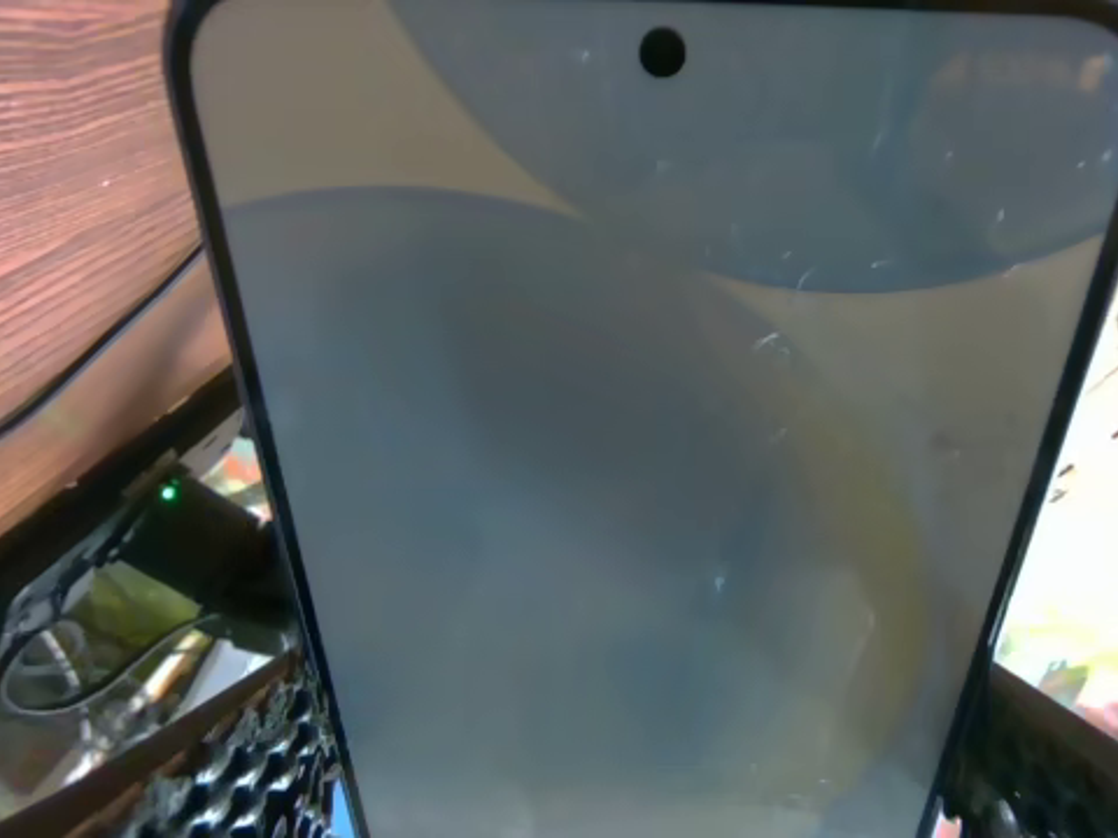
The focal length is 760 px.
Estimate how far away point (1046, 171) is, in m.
0.058
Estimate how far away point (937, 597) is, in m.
0.075
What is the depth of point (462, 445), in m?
0.070
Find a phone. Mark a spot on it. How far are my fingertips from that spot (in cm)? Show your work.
Where the fingertips would meet: pixel (651, 688), depth ~ 9.5 cm
Phone: pixel (669, 257), depth ~ 6.2 cm
Forward = object depth - fingertip depth = 6.2 - 9.5 = -3.3 cm
Right of the fingertips ~ 0.2 cm
Down from the fingertips ~ -4.7 cm
Total distance = sqrt(forward**2 + right**2 + down**2) = sqrt((-3.3)**2 + 0.2**2 + (-4.7)**2) = 5.7 cm
